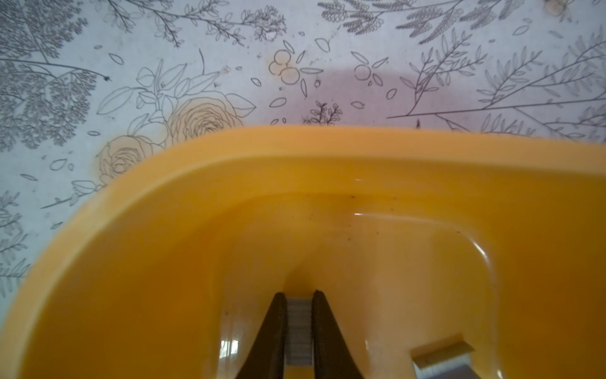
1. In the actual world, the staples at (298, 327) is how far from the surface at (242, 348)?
2.7 centimetres.
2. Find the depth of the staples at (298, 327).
9.5 centimetres.
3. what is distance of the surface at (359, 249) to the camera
9.8 centimetres.
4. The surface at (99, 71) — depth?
10.8 centimetres.
